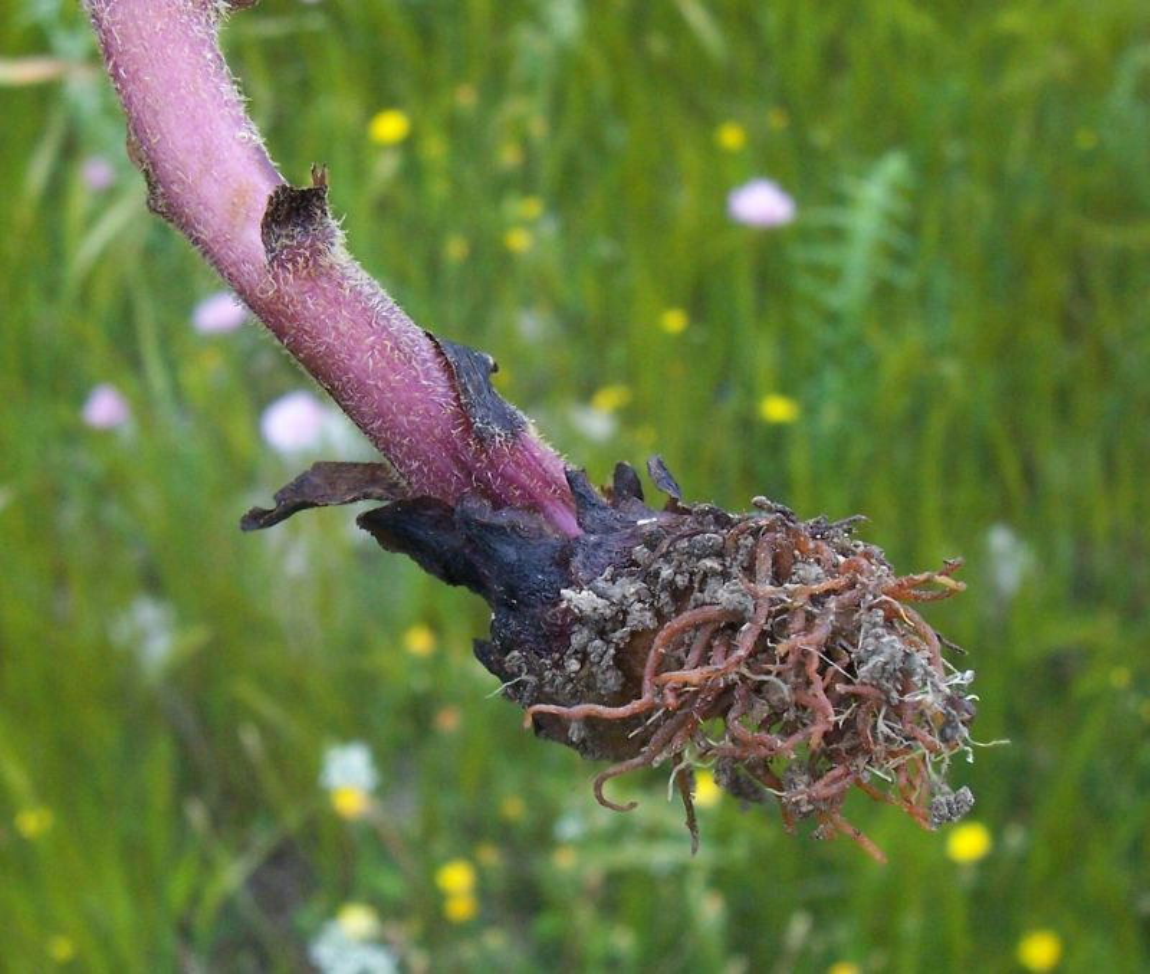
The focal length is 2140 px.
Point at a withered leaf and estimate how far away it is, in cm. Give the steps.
Location: (329, 491)
Endpoints: (240, 520), (398, 474)
Span in the image = √((398 − 240)² + (520 − 474)²) = 165 px
Real span ≈ 1.3 cm
Distance = focal length × real span ÷ span in the image = 2140 × 1.3 ÷ 165 = 16.9 cm
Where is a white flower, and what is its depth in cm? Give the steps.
Location: (309, 426)
Endpoints: (263, 415), (364, 442)
Span in the image = √((364 − 263)² + (442 − 415)²) = 105 px
Real span ≈ 2.1 cm
Distance = focal length × real span ÷ span in the image = 2140 × 2.1 ÷ 105 = 42.8 cm
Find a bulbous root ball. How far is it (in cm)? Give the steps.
Location: (699, 643)
Endpoints: (285, 488), (969, 741)
Span in the image = √((969 − 285)² + (741 − 488)²) = 729 px
Real span ≈ 5.9 cm
Distance = focal length × real span ÷ span in the image = 2140 × 5.9 ÷ 729 = 17.3 cm
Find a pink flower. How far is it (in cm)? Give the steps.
Location: (761, 205)
Endpoints: (728, 200), (794, 209)
Span in the image = √((794 − 728)² + (209 − 200)²) = 67 px
Real span ≈ 1.4 cm
Distance = focal length × real span ÷ span in the image = 2140 × 1.4 ÷ 67 = 44.7 cm
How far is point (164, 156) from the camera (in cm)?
15.8
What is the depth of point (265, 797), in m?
0.409
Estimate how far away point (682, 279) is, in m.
0.458
